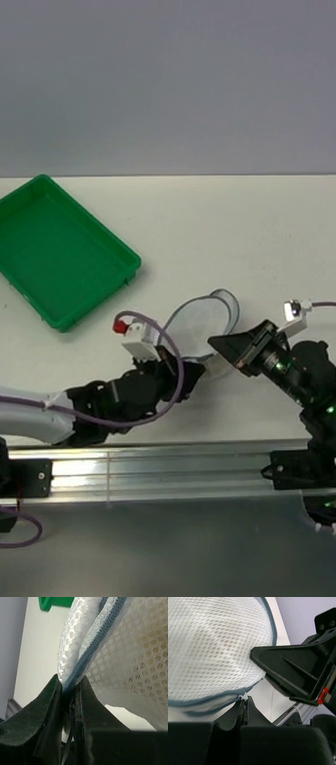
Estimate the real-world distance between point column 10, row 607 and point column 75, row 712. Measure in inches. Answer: About 30.1 inches
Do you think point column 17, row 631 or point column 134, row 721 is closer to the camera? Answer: Point column 134, row 721
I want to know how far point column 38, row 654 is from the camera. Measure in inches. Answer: About 25.1 inches
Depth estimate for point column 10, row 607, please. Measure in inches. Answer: About 31.1 inches
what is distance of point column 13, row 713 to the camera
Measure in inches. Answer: About 30.2 inches
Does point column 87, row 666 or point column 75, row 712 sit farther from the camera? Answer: Point column 87, row 666
